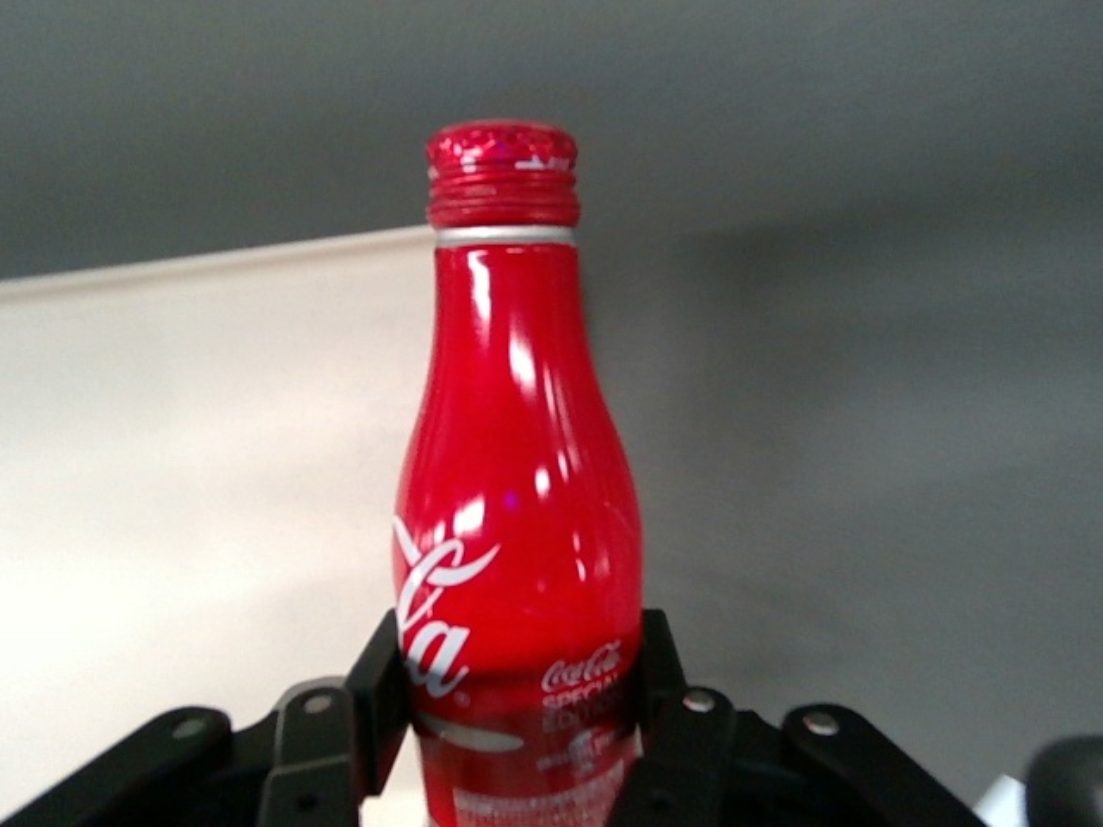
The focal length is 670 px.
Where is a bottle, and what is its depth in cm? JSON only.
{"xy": [519, 502], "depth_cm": 11.5}
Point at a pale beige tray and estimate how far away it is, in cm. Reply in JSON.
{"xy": [171, 517], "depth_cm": 26.6}
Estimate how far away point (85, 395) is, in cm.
26.1
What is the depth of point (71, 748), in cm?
28.1
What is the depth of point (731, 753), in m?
0.09
